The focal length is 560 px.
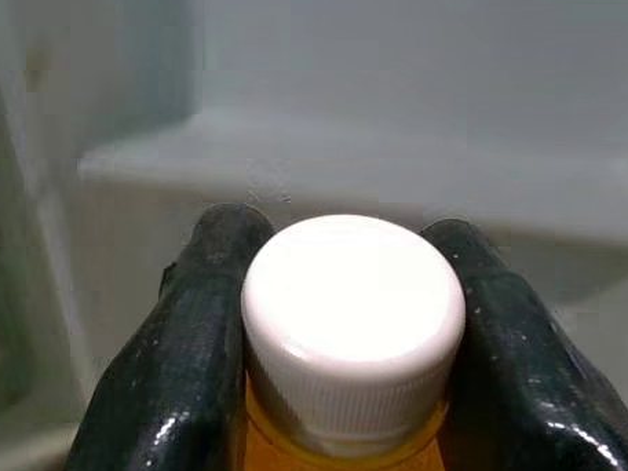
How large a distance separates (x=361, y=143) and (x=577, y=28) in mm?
120

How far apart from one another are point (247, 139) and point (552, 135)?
16.6 centimetres

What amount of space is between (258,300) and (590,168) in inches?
11.07

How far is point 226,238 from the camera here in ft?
0.261

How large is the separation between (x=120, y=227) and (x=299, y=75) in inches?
5.17

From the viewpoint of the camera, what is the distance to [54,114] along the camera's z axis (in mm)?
264

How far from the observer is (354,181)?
296mm

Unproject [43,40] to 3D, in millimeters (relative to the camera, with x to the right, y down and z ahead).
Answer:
(-124, -89, 247)

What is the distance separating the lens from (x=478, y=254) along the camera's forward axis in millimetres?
78

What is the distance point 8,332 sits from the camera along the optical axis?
52.5 centimetres

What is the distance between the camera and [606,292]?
0.301 metres

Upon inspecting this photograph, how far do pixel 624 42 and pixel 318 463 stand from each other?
0.881ft

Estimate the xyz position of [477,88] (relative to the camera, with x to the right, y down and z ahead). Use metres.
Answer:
(0.083, -0.075, 0.290)

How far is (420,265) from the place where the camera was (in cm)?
7.3

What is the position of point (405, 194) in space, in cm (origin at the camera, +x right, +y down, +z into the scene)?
(4.6, -2.1, 28.9)

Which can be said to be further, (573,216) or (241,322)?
(573,216)

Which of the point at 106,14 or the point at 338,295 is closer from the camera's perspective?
the point at 338,295

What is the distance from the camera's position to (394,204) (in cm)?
28.4

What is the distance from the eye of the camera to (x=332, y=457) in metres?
0.072

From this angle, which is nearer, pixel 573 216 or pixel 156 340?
pixel 156 340

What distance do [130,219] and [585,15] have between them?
252mm
